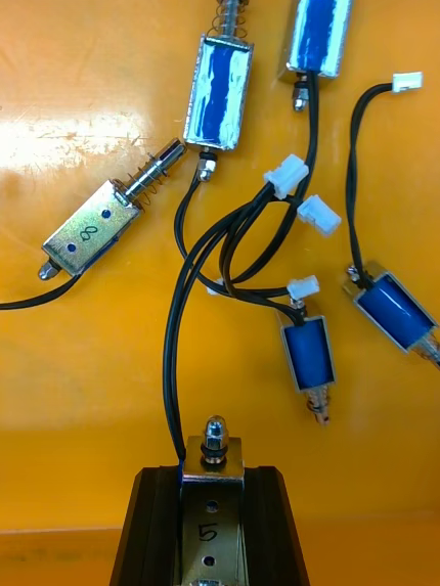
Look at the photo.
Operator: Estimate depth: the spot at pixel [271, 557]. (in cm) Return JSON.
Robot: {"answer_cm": 7.7}
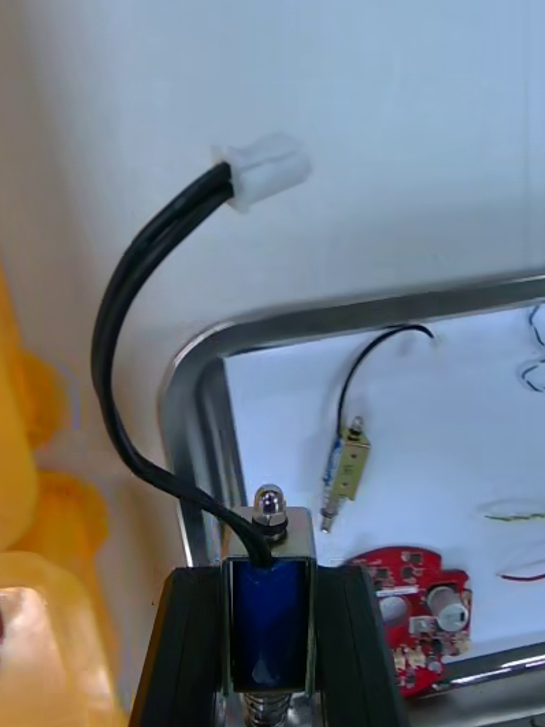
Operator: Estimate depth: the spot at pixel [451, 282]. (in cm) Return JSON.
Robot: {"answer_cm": 24.6}
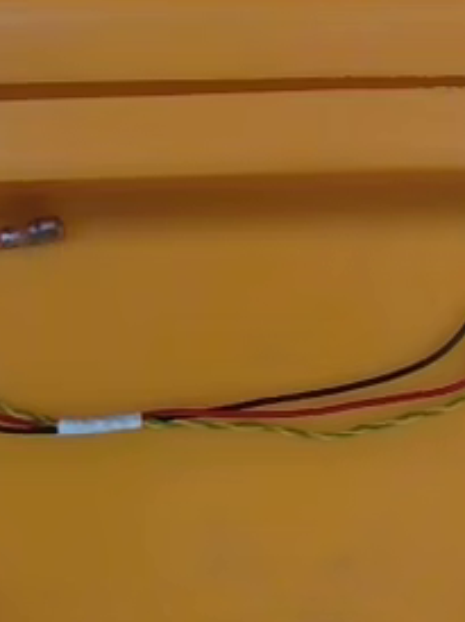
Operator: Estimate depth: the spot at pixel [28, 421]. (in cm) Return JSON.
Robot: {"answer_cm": 25.8}
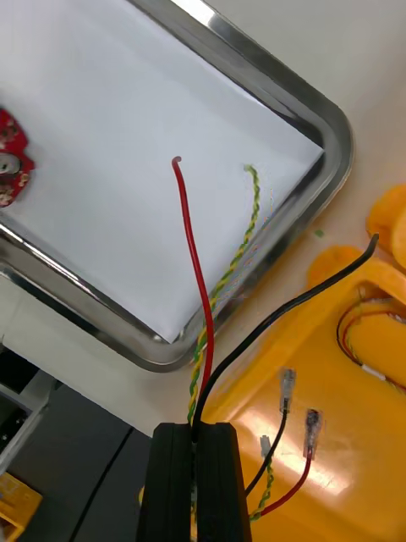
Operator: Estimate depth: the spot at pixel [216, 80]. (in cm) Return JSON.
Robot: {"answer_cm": 24.6}
